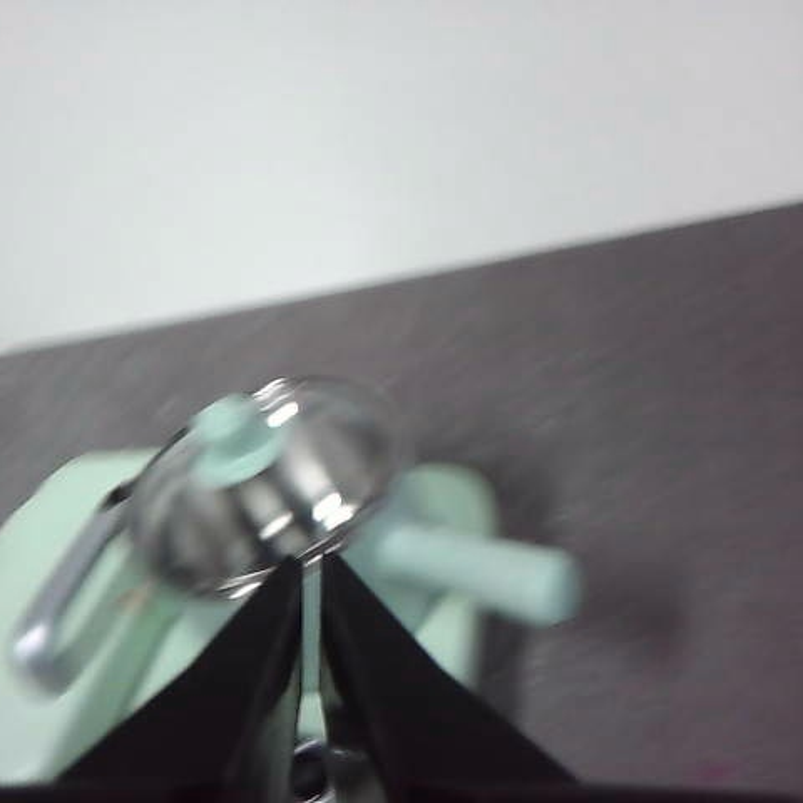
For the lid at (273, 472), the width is 9cm.
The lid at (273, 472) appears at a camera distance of 38cm.
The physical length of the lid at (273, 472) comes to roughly 15cm.
